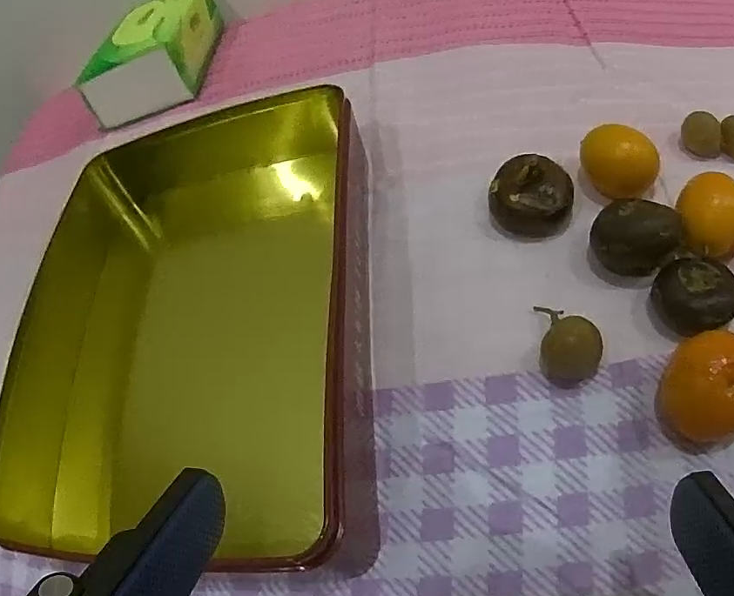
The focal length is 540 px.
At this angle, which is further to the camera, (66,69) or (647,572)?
(66,69)

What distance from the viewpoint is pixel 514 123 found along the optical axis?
29.2cm

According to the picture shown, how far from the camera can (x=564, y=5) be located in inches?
14.24

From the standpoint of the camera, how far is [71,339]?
27.4 centimetres

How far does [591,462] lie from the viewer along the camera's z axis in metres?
0.180

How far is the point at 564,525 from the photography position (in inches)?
6.73

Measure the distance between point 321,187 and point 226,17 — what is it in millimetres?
300

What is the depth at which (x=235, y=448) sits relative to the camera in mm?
223

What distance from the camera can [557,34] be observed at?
33.8 cm

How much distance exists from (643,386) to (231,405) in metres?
0.178

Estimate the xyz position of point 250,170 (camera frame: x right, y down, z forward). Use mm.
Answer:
(-74, -79, 323)

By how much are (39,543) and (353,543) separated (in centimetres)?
17.1

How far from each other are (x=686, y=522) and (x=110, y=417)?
0.257 metres

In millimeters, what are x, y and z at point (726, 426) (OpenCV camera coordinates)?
(124, 45, 152)

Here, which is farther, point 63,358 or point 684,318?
point 63,358

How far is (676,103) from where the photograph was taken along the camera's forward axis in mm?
273

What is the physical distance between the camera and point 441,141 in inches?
11.69

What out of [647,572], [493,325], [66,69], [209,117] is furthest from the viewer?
[66,69]

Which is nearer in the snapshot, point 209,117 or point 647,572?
point 647,572

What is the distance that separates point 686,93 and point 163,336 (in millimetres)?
340

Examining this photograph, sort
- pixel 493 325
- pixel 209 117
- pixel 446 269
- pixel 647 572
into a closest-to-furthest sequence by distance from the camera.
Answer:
pixel 647 572 < pixel 493 325 < pixel 446 269 < pixel 209 117

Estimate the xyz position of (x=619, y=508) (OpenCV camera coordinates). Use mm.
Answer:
(90, 77, 168)

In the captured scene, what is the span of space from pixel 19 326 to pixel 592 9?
17.50 inches
